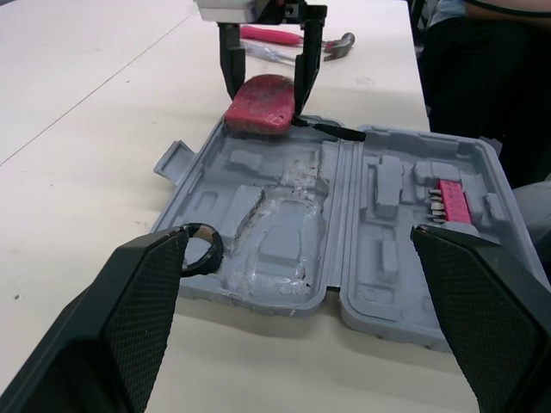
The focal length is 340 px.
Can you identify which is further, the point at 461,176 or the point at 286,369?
the point at 461,176

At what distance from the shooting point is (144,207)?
270mm

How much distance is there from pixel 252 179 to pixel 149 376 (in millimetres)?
219

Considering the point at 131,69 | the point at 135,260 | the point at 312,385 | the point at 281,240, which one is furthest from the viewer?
the point at 131,69

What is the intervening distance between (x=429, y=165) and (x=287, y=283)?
0.158 m

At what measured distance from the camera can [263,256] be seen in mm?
232

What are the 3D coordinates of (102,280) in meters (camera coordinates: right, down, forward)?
(-0.033, 0.014, 0.067)

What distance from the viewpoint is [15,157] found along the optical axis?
32.2 cm

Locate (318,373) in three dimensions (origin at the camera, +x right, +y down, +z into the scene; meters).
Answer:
(0.026, 0.089, 0.185)

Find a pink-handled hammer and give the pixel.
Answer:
[292,40]

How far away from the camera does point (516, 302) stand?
61 millimetres

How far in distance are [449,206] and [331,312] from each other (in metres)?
0.121

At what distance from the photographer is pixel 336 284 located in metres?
0.200

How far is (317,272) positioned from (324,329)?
0.116ft

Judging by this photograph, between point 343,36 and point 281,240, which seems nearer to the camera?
point 281,240

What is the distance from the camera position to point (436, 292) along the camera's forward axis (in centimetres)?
9.0

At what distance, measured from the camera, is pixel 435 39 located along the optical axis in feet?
2.900

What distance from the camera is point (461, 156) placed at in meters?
0.300
